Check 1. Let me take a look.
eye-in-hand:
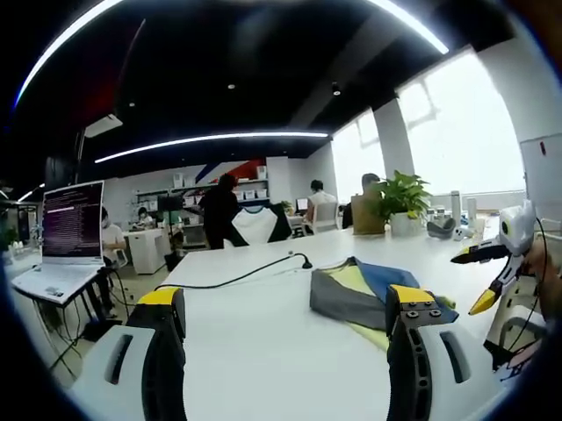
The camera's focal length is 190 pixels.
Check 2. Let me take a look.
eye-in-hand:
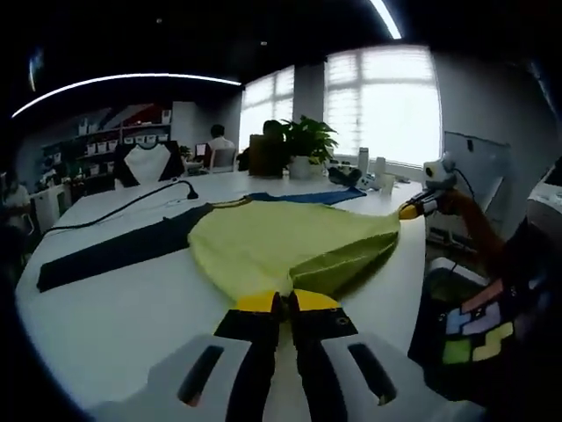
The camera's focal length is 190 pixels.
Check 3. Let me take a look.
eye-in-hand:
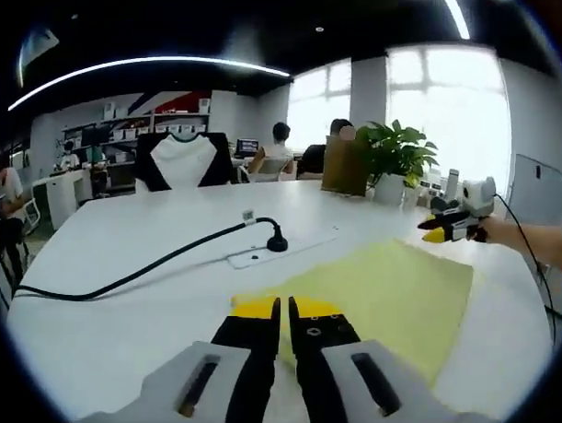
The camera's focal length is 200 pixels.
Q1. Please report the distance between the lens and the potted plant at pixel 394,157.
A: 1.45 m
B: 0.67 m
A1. B: 0.67 m

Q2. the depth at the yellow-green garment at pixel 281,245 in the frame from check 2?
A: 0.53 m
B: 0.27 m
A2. B: 0.27 m

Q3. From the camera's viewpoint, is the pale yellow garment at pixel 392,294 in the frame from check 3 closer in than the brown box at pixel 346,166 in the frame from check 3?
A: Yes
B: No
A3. A: Yes

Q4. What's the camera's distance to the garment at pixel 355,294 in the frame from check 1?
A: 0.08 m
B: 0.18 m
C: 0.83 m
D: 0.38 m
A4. D: 0.38 m

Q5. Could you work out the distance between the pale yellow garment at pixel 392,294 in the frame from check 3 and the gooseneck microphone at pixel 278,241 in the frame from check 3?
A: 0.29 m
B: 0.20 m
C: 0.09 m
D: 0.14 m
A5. B: 0.20 m

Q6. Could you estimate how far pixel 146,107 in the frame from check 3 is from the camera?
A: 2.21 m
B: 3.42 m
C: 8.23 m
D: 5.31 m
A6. B: 3.42 m

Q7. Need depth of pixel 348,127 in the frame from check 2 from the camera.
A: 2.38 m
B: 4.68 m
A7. A: 2.38 m

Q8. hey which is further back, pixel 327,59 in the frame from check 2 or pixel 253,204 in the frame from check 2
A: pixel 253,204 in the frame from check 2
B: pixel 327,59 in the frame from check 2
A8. B: pixel 327,59 in the frame from check 2

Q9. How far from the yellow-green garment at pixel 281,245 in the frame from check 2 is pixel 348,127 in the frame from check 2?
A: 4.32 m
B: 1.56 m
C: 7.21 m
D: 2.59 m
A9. D: 2.59 m

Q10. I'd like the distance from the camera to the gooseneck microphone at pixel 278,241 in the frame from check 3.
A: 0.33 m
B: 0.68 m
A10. A: 0.33 m

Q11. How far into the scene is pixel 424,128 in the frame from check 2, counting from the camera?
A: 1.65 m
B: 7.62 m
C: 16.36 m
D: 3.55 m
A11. A: 1.65 m

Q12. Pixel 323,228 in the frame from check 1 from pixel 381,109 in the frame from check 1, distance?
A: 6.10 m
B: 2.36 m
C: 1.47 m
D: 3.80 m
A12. B: 2.36 m

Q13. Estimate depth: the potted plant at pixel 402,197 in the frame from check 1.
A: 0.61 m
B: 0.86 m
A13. B: 0.86 m

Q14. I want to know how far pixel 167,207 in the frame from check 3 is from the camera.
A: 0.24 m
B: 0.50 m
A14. B: 0.50 m

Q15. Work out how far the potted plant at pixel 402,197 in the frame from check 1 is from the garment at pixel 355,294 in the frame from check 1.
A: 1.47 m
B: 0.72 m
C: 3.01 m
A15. B: 0.72 m

